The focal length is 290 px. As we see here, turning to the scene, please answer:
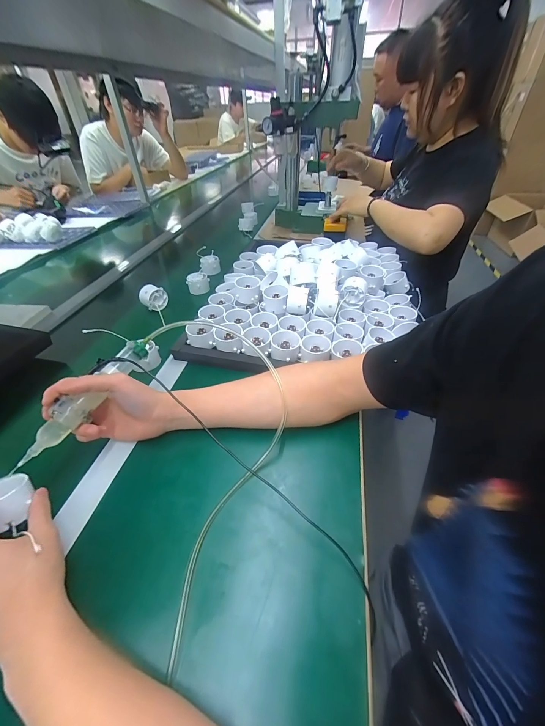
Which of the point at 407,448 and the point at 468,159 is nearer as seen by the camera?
the point at 407,448

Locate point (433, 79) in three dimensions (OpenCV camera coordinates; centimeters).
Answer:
(35.3, -62.4, 64.0)

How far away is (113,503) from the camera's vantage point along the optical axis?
1.114 feet

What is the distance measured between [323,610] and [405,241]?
0.759m

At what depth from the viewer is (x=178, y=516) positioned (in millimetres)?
328

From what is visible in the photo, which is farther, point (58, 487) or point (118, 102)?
point (118, 102)

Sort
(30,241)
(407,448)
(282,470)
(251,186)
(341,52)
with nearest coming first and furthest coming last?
(282,470) → (407,448) → (341,52) → (30,241) → (251,186)

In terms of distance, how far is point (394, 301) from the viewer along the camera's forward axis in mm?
587

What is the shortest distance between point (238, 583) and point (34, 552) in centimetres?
18.5

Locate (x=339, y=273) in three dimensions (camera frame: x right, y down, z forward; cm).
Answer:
(13.6, -18.4, 59.7)

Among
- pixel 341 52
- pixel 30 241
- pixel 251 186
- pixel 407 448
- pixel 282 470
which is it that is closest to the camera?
pixel 282 470

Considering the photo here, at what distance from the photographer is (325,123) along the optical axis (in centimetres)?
85.9

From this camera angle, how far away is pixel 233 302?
0.575 meters

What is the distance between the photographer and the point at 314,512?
13.16 inches

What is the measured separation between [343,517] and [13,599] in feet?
0.987

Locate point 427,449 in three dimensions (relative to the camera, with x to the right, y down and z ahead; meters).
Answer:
(0.306, 0.171, 0.576)

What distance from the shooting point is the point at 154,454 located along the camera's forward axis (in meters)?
0.379

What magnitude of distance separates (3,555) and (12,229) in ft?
4.097

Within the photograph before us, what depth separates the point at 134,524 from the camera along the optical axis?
1.064 feet

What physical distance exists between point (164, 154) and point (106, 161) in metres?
0.343

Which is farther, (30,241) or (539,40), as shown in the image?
(539,40)

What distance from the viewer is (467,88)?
2.143ft

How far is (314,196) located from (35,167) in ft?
4.329
